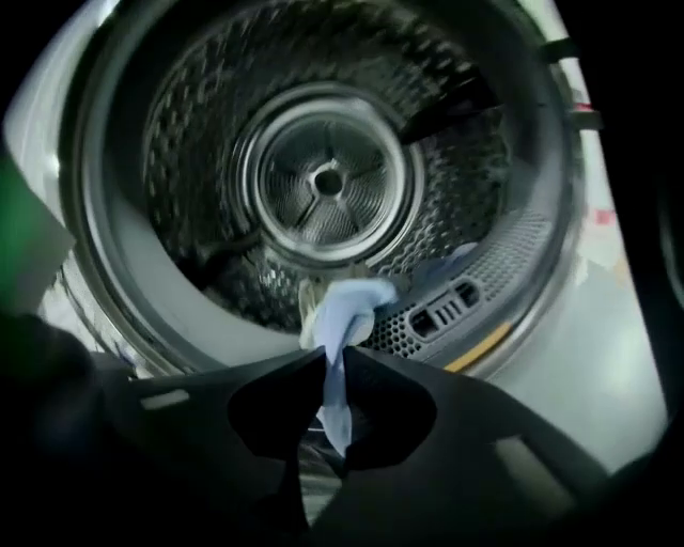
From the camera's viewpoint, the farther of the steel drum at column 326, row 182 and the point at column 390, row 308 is the steel drum at column 326, row 182.
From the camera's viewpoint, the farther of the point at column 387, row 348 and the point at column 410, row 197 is the point at column 410, row 197.
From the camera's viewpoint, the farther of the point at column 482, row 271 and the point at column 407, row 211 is the point at column 407, row 211.
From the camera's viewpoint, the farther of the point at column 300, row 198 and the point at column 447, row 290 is the point at column 300, row 198.
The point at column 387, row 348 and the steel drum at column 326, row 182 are forty-seven centimetres apart.
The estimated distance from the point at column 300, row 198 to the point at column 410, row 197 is thirty-three centimetres.
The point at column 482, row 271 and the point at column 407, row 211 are thirty-eight centimetres apart.
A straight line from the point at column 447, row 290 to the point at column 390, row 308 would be six centimetres long.
